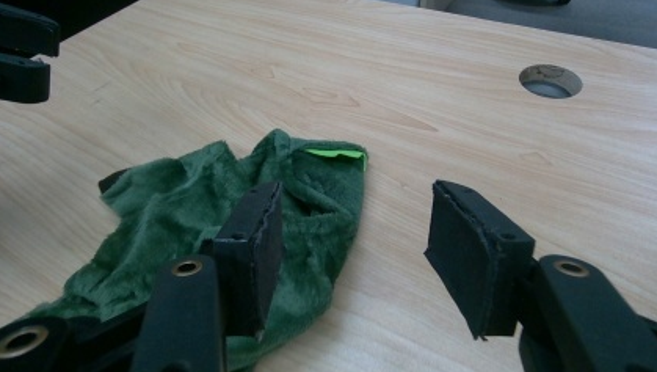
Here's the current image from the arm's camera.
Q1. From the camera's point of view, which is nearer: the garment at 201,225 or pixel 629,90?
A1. The garment at 201,225 is closer to the camera.

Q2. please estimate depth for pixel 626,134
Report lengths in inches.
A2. Around 9.9 inches.

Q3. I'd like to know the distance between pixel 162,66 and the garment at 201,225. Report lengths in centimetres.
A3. 24.7 centimetres or so.

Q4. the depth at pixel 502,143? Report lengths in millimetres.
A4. Around 258 millimetres.

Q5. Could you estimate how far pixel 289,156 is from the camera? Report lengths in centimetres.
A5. Its depth is about 24.3 centimetres.

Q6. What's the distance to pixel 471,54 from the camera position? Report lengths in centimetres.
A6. It's 33.5 centimetres away.

